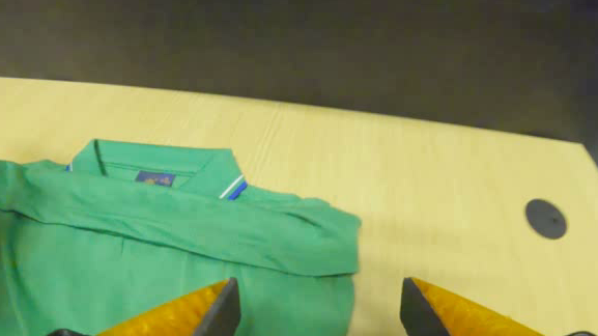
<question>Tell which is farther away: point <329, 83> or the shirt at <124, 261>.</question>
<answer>point <329, 83></answer>
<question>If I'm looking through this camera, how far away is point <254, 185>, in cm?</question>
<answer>27.7</answer>
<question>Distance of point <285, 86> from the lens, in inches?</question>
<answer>13.7</answer>
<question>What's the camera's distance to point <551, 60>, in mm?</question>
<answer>250</answer>
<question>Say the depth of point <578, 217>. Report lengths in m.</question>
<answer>0.251</answer>
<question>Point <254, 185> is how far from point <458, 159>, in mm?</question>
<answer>198</answer>
